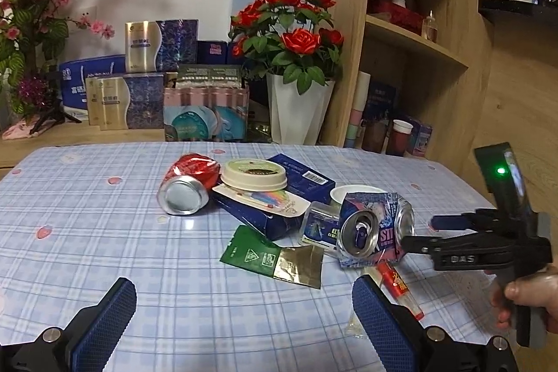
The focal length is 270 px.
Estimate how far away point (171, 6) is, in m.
0.720
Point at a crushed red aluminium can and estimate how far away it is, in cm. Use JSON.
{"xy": [182, 195], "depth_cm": 33.6}
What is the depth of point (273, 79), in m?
0.600
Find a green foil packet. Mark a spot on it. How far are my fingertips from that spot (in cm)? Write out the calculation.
Where the fingertips would meet: pixel (241, 270), depth ≈ 13.1 cm
Green foil packet: pixel (249, 250), depth ≈ 29.3 cm
Forward = object depth − fingertip depth = 29.3 − 13.1 = 16.2 cm
Right of the fingertips ≈ 0.9 cm
Down from the fingertips ≈ 2.0 cm
Total distance = √(forward² + right² + down²) = √(16.2² + 0.9² + 2.0²) = 16.3 cm
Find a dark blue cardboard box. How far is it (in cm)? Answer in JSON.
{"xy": [308, 183], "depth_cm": 38.7}
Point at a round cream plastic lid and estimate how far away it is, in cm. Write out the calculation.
Location: (257, 175)
Edges: (221, 175), (286, 175)
Apparent size = 286 − 221 = 65 px
True size ≈ 8.3 cm
Distance = focal length × true size ÷ apparent size = 270 × 8.3 ÷ 65 = 34.5 cm
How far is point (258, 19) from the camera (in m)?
0.492
